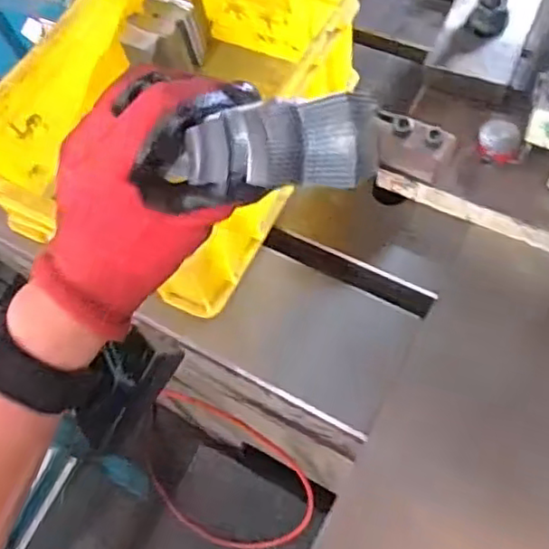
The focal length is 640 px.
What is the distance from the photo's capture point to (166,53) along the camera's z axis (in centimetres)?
69.0

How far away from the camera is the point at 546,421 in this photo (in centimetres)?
52.1

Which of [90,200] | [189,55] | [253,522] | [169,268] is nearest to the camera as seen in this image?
[90,200]

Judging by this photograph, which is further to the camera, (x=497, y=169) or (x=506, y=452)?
(x=497, y=169)

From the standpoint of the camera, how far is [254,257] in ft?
2.011

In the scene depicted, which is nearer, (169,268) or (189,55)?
(169,268)

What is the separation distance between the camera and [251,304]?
23.67 inches

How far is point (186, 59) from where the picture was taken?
2.382 ft

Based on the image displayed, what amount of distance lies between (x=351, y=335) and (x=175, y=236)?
29.8 centimetres

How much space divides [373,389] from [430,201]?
190 mm

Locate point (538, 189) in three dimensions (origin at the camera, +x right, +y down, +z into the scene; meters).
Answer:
(0.246, -0.079, 0.585)

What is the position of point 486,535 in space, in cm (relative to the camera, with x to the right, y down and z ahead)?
(15.8, 19.4, 48.8)

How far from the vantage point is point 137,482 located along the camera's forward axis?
4.489 feet

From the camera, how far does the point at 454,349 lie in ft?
1.809

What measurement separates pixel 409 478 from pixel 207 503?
3.496 ft

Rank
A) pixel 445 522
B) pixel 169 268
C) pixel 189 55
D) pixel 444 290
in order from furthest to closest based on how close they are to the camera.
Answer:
pixel 189 55, pixel 444 290, pixel 445 522, pixel 169 268

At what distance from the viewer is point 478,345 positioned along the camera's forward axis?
21.59 inches

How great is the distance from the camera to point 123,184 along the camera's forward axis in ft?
0.975

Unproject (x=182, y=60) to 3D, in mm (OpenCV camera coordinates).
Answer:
(-105, -244, 717)

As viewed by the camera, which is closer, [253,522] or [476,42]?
[476,42]

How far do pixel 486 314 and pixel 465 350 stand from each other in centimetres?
3.7

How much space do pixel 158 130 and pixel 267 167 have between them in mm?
53

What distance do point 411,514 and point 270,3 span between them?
52.5cm
